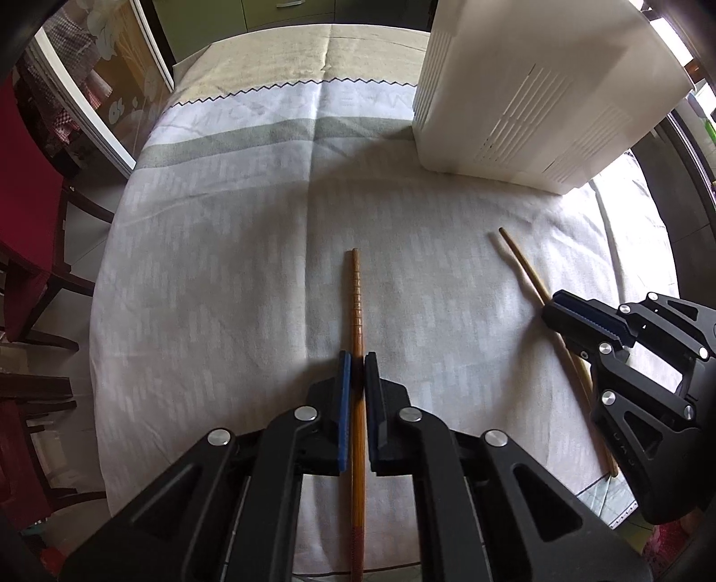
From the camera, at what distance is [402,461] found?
0.221 ft

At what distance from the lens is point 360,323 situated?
0.434ft

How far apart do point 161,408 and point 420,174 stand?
206mm

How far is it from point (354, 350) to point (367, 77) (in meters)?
0.214

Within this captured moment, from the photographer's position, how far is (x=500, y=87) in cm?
8.3

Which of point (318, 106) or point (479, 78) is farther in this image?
point (318, 106)

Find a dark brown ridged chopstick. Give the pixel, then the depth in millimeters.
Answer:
(356,308), 133 millimeters

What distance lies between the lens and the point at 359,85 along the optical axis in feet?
0.571

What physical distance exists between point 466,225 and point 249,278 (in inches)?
4.91

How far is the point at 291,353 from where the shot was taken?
12.8 cm

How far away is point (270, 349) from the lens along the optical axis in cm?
12.8

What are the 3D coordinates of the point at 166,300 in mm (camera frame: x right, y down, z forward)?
(-107, 4, 129)

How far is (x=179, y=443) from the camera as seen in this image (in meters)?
0.112

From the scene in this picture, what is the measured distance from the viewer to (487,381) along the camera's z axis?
0.130m

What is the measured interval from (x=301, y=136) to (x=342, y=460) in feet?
0.582

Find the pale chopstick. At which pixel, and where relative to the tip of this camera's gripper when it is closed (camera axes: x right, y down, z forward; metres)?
[521,259], offset (0.100, -0.055, 0.013)

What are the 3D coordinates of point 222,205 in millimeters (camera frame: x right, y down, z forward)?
(-78, -52, 143)

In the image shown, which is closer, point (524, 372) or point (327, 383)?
point (327, 383)

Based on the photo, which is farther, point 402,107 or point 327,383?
point 402,107
